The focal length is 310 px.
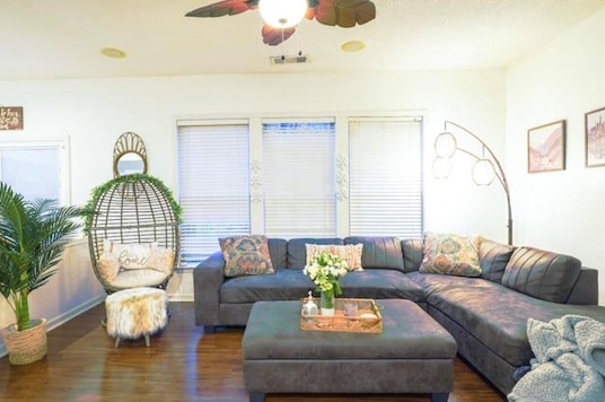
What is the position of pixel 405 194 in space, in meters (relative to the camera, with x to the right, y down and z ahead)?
(1.30, -0.08, 4.01)

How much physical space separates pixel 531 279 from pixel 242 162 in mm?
3188

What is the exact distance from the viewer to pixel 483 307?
7.74 feet

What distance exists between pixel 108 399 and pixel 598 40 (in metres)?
4.72

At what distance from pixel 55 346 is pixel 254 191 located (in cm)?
252

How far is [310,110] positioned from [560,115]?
100 inches

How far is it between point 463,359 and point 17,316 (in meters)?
3.57

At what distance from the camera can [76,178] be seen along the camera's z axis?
12.5 feet

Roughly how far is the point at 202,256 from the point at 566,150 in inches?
162

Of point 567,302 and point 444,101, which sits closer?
point 567,302

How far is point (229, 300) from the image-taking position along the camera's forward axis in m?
2.85

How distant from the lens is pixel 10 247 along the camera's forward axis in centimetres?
221

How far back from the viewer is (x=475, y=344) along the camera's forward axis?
2.26 meters

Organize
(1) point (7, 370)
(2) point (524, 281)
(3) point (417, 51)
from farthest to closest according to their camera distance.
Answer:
(3) point (417, 51) > (2) point (524, 281) > (1) point (7, 370)

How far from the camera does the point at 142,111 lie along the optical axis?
3.81 metres

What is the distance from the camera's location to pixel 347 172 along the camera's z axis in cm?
395

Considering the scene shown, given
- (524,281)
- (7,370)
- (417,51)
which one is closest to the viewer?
(7,370)

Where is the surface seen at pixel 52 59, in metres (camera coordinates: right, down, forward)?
(-2.75, -1.55, 3.19)

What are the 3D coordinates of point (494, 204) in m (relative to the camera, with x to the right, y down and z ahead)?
(2.39, 0.05, 4.01)

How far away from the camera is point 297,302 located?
2.54m

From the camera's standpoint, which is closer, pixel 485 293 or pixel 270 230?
pixel 485 293

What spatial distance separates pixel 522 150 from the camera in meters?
3.76

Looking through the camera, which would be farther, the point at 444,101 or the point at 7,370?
the point at 444,101
